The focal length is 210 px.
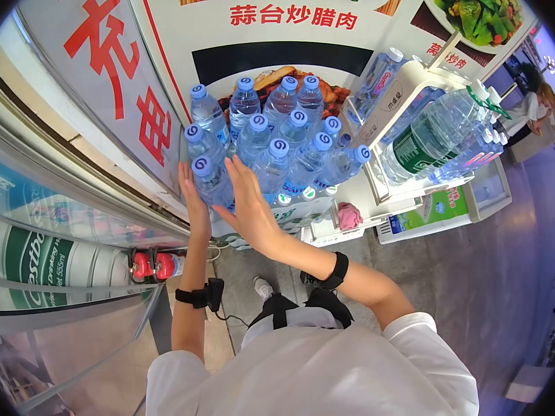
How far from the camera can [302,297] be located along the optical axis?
136.5 centimetres

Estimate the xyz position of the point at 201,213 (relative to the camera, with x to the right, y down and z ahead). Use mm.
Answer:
(-137, 10, 369)

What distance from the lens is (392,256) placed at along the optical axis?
1.54 meters

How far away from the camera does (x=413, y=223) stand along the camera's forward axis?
1060 millimetres

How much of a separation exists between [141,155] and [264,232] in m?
0.21

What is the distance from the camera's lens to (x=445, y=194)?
2.536 feet

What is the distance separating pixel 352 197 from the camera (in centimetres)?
77.4

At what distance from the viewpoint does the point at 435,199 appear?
83.1 cm

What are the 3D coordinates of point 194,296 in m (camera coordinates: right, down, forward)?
(-0.153, 0.164, 0.350)

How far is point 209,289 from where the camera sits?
14.93 inches

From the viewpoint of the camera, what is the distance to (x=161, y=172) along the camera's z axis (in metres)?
0.32

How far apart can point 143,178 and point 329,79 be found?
0.44 m

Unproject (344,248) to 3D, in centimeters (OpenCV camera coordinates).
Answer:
(49.2, 29.5, 149.7)

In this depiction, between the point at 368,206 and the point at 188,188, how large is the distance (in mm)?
655

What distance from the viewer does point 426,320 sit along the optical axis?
8.32 inches

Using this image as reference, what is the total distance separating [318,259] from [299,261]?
3.0cm

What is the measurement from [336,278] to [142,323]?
1.49m
